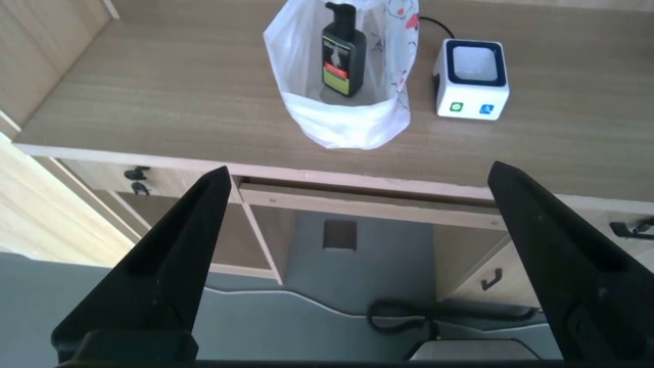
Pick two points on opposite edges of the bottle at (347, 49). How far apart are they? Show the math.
Physical size ≈ 6.0 cm
Opposite edges: (323, 49), (365, 49)
Size in the image = 365 − 323 = 42 px
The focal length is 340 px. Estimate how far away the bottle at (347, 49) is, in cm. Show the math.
Depth = focal length × physical size / size in the image = 340 × 6.0 / 42 = 48.6 cm
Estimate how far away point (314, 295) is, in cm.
103.8
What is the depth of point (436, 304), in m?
1.02
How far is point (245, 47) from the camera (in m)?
0.59
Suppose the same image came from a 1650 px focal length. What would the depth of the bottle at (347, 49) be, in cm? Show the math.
Depth = focal length × physical size / size in the image = 1650 × 6.0 / 42 = 235.7 cm
